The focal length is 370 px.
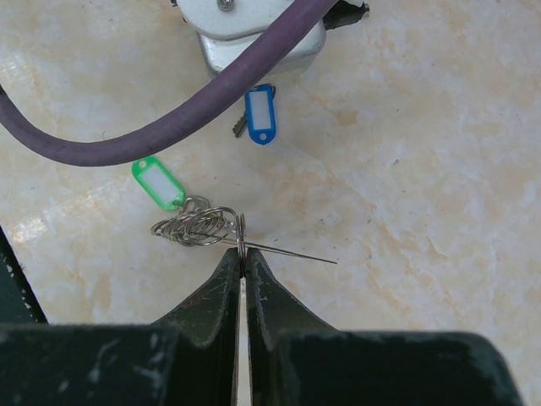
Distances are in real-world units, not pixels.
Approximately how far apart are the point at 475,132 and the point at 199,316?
33.5 cm

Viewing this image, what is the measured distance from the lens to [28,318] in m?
0.254

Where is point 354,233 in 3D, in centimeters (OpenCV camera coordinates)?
(7.0, 2.5, 30.8)

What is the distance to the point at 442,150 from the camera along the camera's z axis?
32.6 centimetres

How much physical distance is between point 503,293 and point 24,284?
1.308 ft

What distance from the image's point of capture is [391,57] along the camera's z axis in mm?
319

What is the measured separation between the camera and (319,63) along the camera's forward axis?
0.305 metres

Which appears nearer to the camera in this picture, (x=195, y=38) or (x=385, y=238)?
(x=195, y=38)

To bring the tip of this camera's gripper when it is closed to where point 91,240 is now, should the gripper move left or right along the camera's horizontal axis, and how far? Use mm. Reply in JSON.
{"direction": "left", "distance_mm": 123}

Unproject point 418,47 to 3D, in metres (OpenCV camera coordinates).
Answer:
(0.129, -0.135, 0.324)

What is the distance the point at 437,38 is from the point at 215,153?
0.222 metres

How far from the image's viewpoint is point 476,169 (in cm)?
33.3

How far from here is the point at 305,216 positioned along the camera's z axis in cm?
30.0

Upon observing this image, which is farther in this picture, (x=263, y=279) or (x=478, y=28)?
(x=478, y=28)

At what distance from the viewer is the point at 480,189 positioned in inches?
13.13

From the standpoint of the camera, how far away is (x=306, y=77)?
0.302m

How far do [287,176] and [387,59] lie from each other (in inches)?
5.31

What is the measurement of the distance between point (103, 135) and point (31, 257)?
103mm

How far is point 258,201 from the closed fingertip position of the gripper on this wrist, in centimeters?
14.6

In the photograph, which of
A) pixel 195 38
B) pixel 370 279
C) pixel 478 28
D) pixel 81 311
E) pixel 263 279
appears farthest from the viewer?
pixel 478 28

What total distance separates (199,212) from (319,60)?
160 millimetres

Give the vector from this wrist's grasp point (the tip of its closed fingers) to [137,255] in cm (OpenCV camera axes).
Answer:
(-9.1, 1.9, 12.4)

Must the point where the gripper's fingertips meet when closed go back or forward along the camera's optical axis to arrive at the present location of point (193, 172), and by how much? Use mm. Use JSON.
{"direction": "forward", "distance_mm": 134}

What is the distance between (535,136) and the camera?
34.7 centimetres

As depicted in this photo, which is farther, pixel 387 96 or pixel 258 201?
pixel 387 96

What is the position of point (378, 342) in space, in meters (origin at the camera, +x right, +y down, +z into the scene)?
(0.010, 0.013, 0.033)

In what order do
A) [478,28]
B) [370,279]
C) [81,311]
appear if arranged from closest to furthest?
[81,311] < [370,279] < [478,28]
